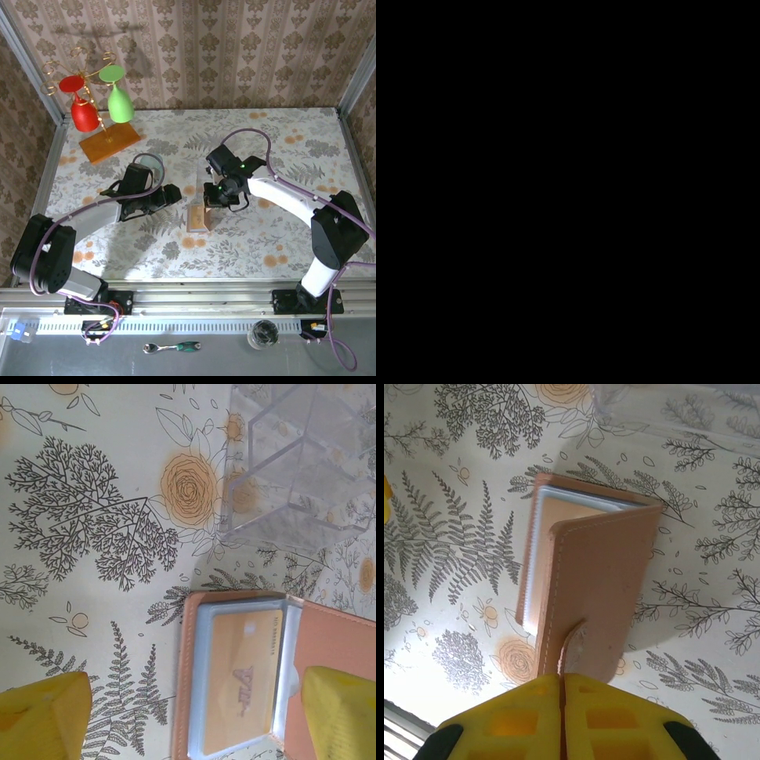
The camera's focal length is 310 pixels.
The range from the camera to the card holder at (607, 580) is one hundred twenty-nine millimetres.
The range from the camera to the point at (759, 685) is one hundred seventy-one millimetres.
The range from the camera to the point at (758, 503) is one hundred forty-eight millimetres.
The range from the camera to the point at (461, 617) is two hundred thirty-eight millimetres.
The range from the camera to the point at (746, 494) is one hundred forty-nine millimetres.
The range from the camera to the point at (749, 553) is one hundred fifty-five millimetres.
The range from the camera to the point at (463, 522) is two hundred thirteen millimetres.
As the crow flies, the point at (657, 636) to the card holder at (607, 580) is seventy-five millimetres.
